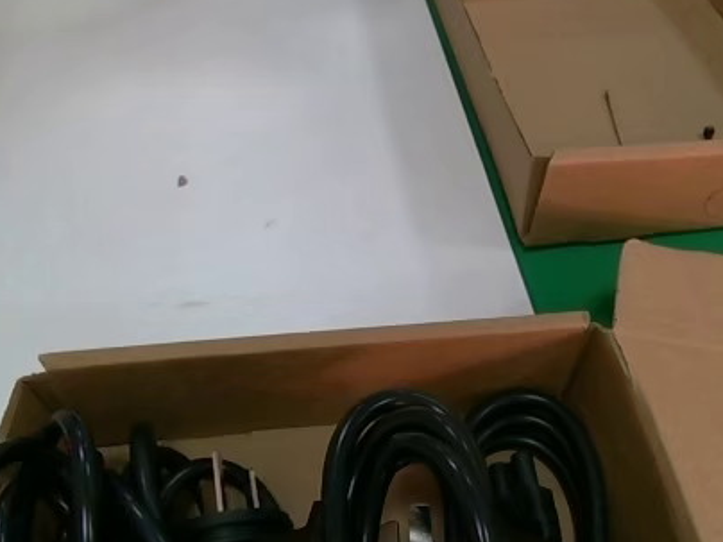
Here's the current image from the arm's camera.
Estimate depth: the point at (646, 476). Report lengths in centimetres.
20.0
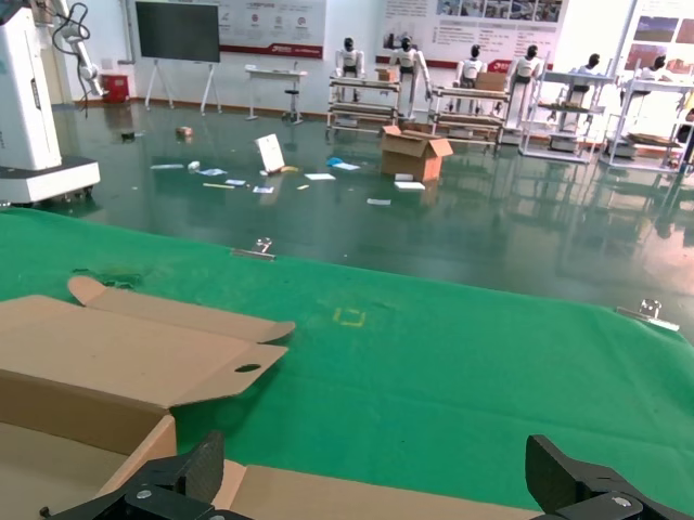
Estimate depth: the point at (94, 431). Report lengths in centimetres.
34.0
